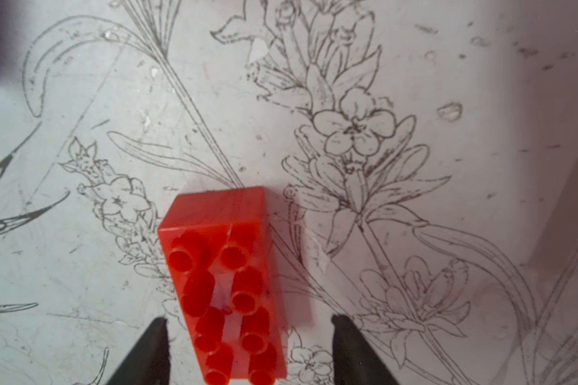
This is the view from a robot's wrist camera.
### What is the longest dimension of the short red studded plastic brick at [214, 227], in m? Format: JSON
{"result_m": 0.063}

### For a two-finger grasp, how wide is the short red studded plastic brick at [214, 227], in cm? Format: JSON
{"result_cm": 3.0}

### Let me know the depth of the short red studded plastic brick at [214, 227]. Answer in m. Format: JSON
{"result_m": 0.098}

